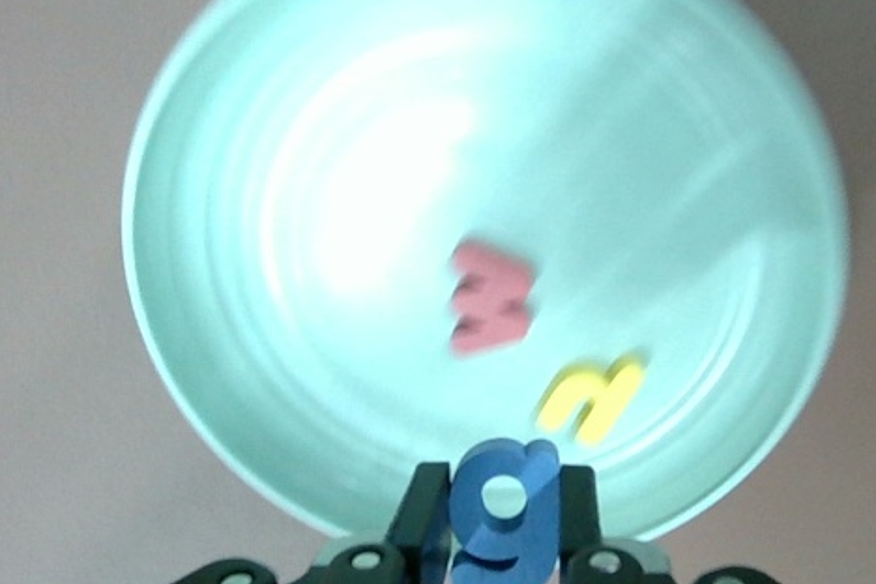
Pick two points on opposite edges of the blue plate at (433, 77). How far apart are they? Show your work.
Actual size: about 19.2 cm
Opposite edges: (124, 212), (844, 221)
Apparent size = sqrt((844 - 124)^2 + (221 - 212)^2) = 720 px
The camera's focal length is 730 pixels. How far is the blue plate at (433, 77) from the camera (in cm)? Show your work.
Depth = focal length * actual size / apparent size = 730 * 19.2 / 720 = 19.5 cm
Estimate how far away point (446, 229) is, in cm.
21.8
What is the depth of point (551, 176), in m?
0.211
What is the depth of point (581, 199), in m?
0.213
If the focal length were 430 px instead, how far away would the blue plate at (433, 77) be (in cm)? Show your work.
Depth = focal length * actual size / apparent size = 430 * 19.2 / 720 = 11.5 cm
